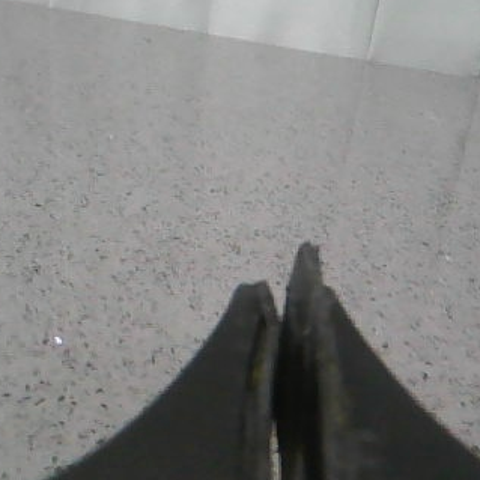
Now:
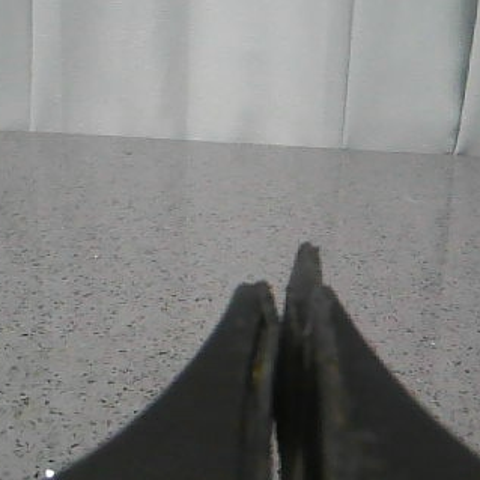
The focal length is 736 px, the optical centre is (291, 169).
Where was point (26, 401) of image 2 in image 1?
[37, 268]
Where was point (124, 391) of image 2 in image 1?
[135, 271]
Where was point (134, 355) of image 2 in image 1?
[147, 237]
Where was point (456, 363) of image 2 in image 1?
[471, 280]
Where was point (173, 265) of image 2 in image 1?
[190, 155]
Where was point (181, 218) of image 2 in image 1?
[199, 110]
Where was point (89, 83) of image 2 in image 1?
out of view
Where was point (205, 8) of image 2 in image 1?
out of view
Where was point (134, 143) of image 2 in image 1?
[154, 31]
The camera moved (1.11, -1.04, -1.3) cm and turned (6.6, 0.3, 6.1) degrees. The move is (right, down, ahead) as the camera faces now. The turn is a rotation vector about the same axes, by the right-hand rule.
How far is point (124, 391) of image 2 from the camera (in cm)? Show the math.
In image 1: (135, 271)
Lens distortion: small
With the camera's turn undone = (135, 271) rotated by (-6.6, -0.3, -6.1) degrees = (144, 376)
Disparity in x = 144 - 124 = 20 px
Pixels from centre = 144 - 291 = -147 px
Depth = (focal length · move right - pixels from centre · move ahead) / disparity = (736 · 1.11 - (-147) · (-1.3)) / 20 = (816.96 - 191.1) / 20 = 625.86 / 20 = 31.3 cm
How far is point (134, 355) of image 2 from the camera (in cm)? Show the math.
In image 1: (147, 237)
Lens distortion: small
With the camera's turn undone = (147, 237) rotated by (-6.6, -0.3, -6.1) degrees = (153, 339)
Disparity in x = 153 - 134 = 19 px
Pixels from centre = 153 - 291 = -138 px
Depth = (focal length · move right - pixels from centre · move ahead) / disparity = (736 · 1.11 - (-138) · (-1.3)) / 19 = (816.96 - 179.4) / 19 = 637.56 / 19 = 33.6 cm
